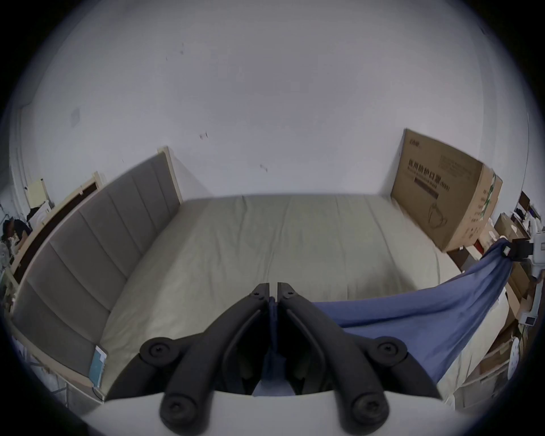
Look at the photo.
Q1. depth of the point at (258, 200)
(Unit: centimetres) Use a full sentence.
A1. The z-distance from the camera to the point at (258, 200) is 93 cm.

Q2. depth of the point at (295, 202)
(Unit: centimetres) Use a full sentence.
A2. The z-distance from the camera to the point at (295, 202) is 89 cm.

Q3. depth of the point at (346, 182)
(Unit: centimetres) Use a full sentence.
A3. The z-distance from the camera to the point at (346, 182) is 95 cm.

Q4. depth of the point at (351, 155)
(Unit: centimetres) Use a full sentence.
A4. The z-distance from the camera to the point at (351, 155) is 85 cm.

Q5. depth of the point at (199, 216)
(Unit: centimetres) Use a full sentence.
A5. The z-distance from the camera to the point at (199, 216) is 83 cm.

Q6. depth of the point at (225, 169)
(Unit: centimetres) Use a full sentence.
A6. The z-distance from the camera to the point at (225, 169) is 91 cm.

